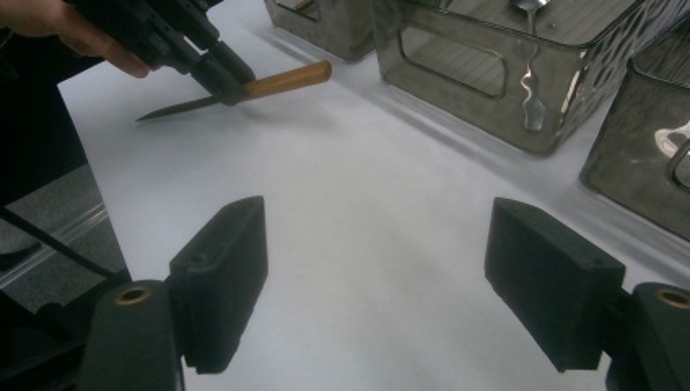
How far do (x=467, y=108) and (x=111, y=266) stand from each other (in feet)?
3.973

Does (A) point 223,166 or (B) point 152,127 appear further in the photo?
(B) point 152,127

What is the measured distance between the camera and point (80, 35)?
22.5 cm

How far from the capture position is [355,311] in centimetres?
18.7

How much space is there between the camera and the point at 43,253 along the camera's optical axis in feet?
3.871

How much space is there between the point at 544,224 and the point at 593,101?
0.584ft

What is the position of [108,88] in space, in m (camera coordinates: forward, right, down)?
(0.388, -0.261, -0.118)

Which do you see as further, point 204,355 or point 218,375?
point 218,375

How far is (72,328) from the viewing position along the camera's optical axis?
29.3 cm

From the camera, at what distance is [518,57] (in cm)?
18.2

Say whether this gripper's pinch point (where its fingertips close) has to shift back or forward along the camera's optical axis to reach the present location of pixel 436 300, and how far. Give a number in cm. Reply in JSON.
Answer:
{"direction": "forward", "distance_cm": 7.0}

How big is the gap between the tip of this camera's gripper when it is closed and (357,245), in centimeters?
10.1

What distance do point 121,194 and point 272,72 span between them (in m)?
0.173

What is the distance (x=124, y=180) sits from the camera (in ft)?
0.956

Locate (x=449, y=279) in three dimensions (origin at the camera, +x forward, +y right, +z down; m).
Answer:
(0.187, 0.056, 0.044)

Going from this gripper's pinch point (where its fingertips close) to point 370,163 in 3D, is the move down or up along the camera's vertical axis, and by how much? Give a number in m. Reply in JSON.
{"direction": "up", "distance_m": 0.029}

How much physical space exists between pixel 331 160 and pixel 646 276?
0.189 m

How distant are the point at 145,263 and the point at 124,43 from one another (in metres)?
0.143

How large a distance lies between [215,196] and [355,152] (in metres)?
0.107

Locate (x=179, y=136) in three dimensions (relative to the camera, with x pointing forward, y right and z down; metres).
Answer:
(0.312, -0.146, -0.053)

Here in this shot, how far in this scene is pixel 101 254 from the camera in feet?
3.704

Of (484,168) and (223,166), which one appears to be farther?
(223,166)

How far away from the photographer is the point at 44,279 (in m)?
1.114

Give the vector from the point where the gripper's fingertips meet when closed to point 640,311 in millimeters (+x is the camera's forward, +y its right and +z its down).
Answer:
(-52, 42, 14)

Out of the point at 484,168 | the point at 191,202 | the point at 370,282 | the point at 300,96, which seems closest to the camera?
the point at 370,282

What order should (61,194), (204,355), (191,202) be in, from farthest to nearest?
1. (61,194)
2. (191,202)
3. (204,355)

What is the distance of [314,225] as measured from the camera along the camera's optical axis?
0.225 meters
